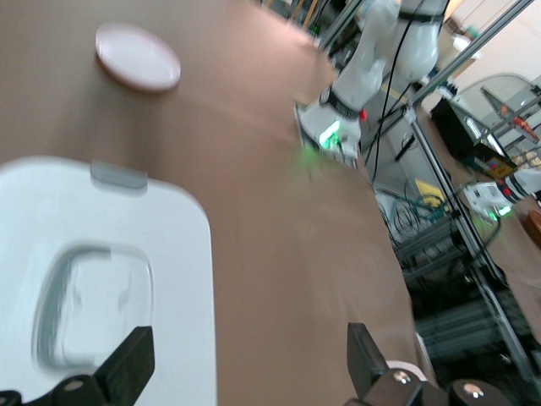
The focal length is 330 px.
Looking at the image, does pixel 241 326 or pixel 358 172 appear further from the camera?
pixel 358 172

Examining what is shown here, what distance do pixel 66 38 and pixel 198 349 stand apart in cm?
71.8

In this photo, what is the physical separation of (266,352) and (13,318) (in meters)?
0.38

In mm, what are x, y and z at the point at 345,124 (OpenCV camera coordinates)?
(216, -245, 980)

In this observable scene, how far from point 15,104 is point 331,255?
680 millimetres

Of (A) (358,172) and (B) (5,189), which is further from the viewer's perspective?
(A) (358,172)

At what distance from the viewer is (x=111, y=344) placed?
1.027 ft

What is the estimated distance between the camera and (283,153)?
898mm

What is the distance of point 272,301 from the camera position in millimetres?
615

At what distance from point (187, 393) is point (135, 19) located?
92.2cm

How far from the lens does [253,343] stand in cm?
55.0

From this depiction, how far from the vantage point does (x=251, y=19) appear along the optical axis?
1.29m

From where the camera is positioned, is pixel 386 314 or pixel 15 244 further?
pixel 386 314

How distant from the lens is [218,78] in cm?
93.2

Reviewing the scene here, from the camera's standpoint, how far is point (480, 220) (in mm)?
1445

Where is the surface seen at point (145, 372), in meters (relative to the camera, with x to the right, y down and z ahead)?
(-0.055, 0.072, 0.141)

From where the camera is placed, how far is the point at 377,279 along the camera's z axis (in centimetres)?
81.6

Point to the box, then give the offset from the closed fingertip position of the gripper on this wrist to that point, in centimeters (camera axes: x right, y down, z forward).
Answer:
(101,279), offset (-16.8, 1.4, 17.5)

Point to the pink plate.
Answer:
(138, 57)
